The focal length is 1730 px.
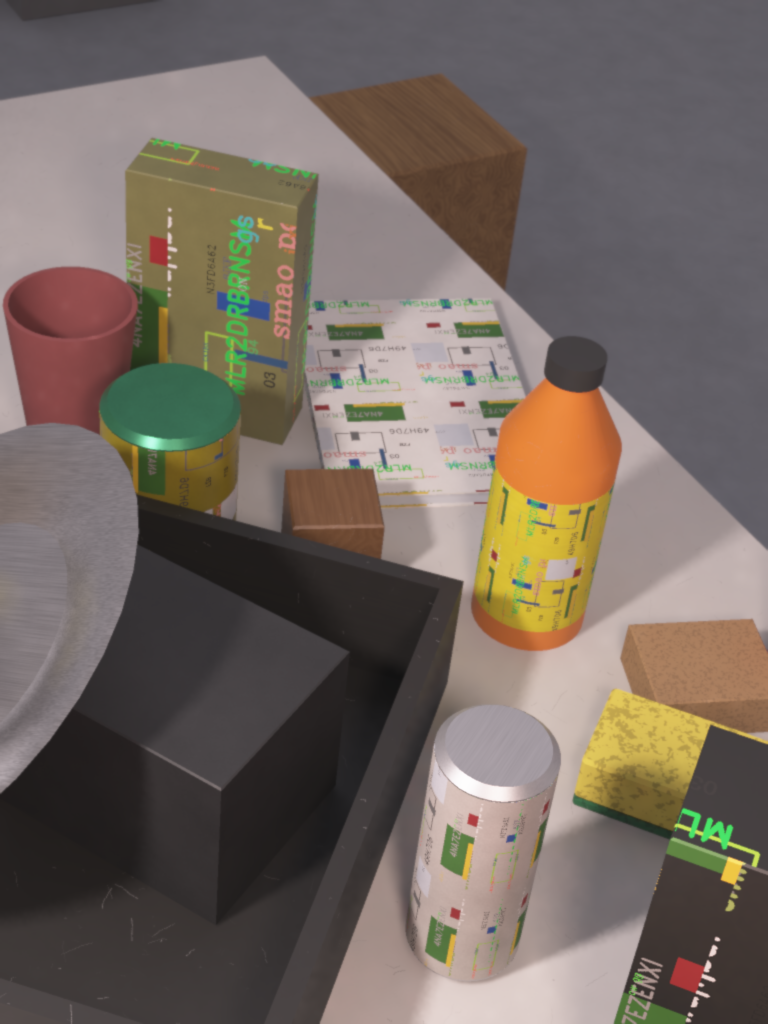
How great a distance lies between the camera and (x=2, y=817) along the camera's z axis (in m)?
0.829

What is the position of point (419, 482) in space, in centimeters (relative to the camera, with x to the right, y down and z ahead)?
(2.1, -1.8, 103.4)

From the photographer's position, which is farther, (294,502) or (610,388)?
(610,388)

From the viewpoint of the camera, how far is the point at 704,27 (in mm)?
3215

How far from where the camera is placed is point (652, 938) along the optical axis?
2.044 ft

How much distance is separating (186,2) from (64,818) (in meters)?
2.531

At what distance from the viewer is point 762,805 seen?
603 mm

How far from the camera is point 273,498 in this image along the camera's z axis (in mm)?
1027

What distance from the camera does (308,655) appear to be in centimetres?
79.4

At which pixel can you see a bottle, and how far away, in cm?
[548, 504], 88.1 cm

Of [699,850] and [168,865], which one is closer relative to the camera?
[699,850]

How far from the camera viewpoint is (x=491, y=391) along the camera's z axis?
3.638ft

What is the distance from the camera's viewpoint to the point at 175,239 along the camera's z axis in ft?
3.248

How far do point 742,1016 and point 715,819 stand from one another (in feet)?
0.283

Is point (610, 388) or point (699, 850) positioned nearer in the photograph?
point (699, 850)

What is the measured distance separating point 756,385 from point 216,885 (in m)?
1.728

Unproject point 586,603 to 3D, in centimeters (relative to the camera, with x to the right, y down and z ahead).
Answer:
(11.1, 5.0, 95.2)

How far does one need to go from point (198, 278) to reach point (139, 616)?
271 millimetres
